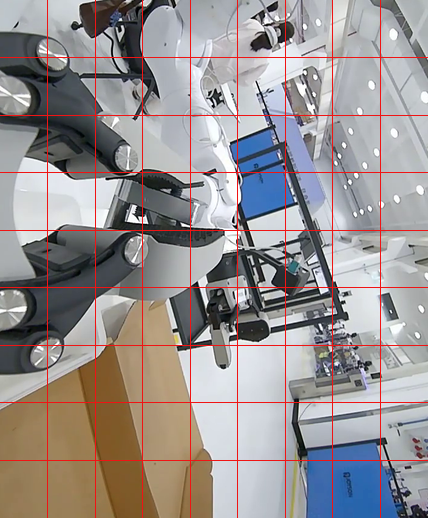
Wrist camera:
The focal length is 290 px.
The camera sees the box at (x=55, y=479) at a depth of 0.36 m.
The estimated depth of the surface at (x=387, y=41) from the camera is 4.13 m.
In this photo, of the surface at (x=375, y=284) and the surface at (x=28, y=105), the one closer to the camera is the surface at (x=28, y=105).
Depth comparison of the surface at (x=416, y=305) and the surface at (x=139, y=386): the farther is the surface at (x=416, y=305).
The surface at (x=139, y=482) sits 0.41 m from the camera.
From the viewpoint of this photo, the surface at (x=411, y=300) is 5.47 m away.
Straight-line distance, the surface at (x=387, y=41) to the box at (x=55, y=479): 5.97 m.
